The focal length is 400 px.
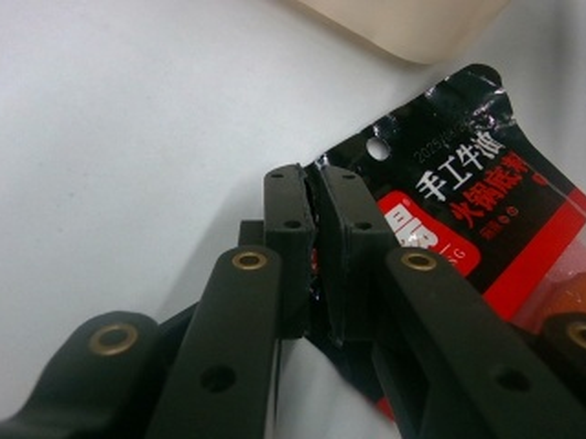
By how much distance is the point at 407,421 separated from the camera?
6.6 centimetres

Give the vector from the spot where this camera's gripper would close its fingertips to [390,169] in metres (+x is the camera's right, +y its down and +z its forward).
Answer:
(0.028, -0.011, 0.014)

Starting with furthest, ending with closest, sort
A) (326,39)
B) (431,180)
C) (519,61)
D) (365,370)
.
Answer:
1. (519,61)
2. (326,39)
3. (431,180)
4. (365,370)

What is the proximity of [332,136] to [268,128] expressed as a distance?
0.071 ft

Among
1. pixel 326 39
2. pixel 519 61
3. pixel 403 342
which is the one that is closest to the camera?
pixel 403 342

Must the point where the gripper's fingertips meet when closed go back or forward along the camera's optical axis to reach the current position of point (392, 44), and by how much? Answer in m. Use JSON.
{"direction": "forward", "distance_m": 0.033}

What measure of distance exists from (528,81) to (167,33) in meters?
0.15

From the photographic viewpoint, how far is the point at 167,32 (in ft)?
0.44

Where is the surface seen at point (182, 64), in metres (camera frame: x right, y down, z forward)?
(-0.036, -0.050, 0.128)

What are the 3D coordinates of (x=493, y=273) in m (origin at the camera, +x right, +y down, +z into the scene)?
(0.054, 0.014, 0.107)

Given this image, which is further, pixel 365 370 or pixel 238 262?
pixel 365 370

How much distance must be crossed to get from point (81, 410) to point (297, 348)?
0.06 m

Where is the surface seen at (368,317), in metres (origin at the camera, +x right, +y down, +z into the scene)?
(0.015, 0.020, 0.080)

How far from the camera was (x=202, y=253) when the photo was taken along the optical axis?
102mm

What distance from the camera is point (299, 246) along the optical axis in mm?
78

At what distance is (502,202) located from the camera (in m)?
0.12

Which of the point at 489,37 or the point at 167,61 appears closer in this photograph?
the point at 167,61

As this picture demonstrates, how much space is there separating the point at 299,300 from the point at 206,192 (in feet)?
0.15

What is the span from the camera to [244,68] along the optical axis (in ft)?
0.44

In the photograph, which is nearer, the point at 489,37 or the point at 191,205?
the point at 191,205

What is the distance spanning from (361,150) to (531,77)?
111mm

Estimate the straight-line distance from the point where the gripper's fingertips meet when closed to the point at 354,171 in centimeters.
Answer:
1.9

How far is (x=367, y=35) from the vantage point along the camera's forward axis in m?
0.14

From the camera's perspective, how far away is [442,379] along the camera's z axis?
0.168 feet

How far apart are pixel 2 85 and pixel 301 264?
99 mm

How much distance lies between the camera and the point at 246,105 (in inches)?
5.04

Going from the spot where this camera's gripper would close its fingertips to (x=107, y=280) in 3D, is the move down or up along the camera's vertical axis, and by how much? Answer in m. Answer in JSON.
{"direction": "down", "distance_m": 0.019}
